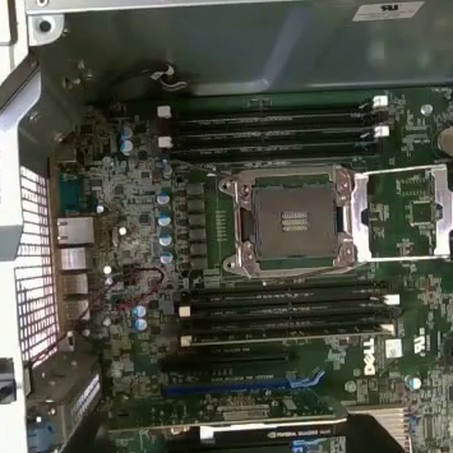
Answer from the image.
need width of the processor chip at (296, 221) 5.8 cm
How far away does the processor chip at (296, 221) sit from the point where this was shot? 35.5 cm
